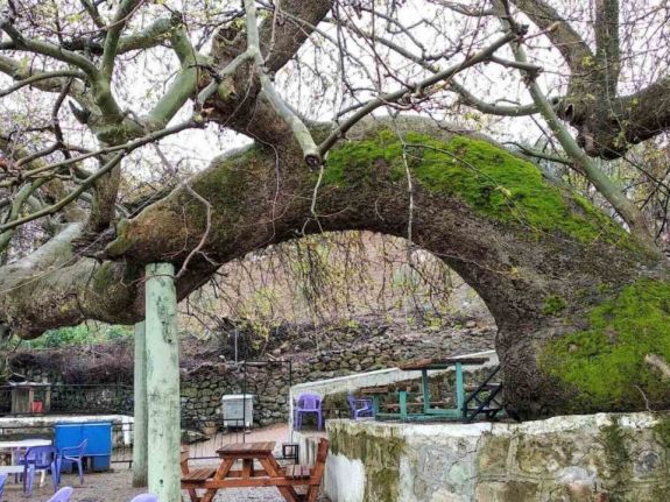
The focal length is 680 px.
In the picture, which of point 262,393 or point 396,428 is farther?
point 262,393

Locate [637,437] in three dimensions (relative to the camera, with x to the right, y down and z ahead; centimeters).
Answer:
(192, 118, 434)

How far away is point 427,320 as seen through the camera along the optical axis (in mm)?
8310

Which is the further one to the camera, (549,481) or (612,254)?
(612,254)

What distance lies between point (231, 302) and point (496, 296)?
4.69 m

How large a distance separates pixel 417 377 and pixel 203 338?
8388mm

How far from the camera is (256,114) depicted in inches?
218

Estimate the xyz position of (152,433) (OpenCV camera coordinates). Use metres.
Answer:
(-1.41, 1.41, 5.27)

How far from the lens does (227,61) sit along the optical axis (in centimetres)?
574

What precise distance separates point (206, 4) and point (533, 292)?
344 cm

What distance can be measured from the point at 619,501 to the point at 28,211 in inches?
333

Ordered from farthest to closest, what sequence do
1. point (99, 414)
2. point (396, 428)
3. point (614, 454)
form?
point (99, 414)
point (396, 428)
point (614, 454)

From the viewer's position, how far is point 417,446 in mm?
4964

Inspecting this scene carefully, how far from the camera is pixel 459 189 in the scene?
18.1ft

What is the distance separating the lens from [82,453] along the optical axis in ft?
36.7

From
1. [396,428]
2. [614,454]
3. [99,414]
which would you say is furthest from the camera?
[99,414]

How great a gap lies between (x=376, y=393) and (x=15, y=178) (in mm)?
6218

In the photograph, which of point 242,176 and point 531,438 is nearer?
point 531,438

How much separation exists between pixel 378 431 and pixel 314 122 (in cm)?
269

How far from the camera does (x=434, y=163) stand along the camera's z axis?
5644 mm

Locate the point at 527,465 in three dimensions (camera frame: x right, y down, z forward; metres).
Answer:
(1.25, 1.40, 4.46)

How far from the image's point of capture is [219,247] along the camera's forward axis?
5.76 meters

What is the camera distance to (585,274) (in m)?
5.24
